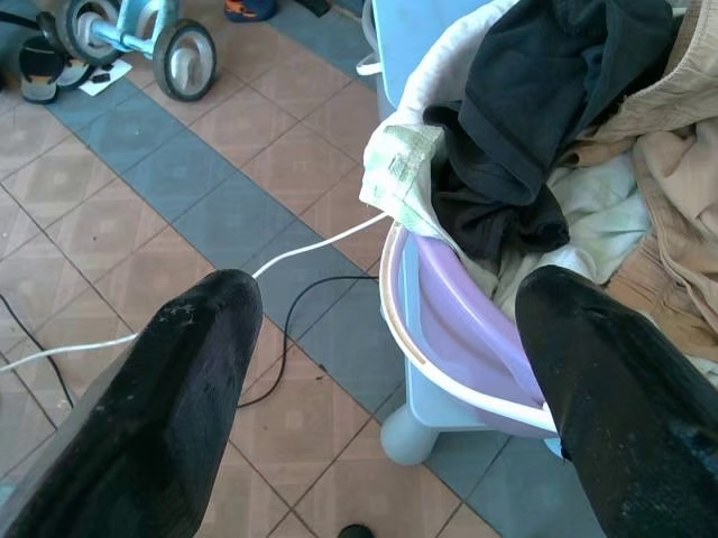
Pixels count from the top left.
Q: Work out how far pixel 242,189 is from the camera's viewpoint. In millimetres, please.
A: 1009 mm
Q: Pixel 152,297: how much farther than pixel 532,29 (millimetres)?
A: 678 mm
Q: Would you say pixel 218,324 or pixel 187,50 is farther from the camera?
A: pixel 187,50
Q: Is pixel 44,105 nearer the camera than pixel 313,434, or is it the reverse?
A: pixel 313,434
Q: What distance separates pixel 242,189 from pixel 218,324 (millimetres)?
A: 981 mm
Q: Based on this photo, what's the distance between pixel 187,50 and pixel 44,105 (millimetres)?
A: 406 mm
Q: Using depth, how far is pixel 152,297 from pixel 313,434 (millimetres)?
A: 425 mm
